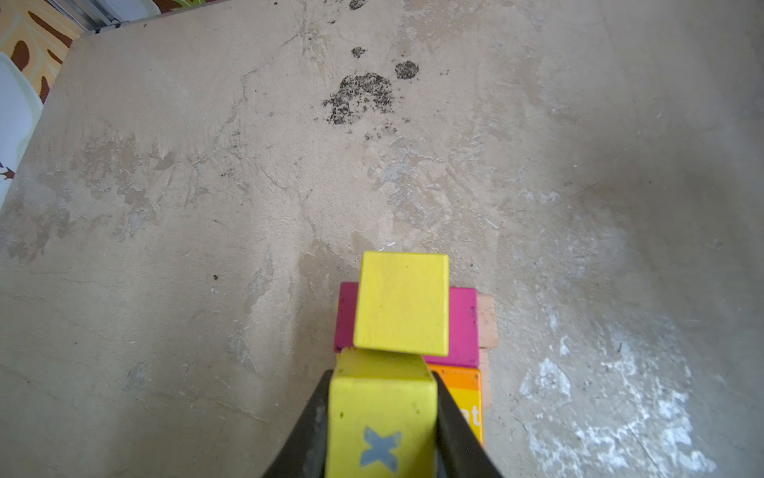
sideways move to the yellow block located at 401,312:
8 mm to the right.
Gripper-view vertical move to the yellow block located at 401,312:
Up.
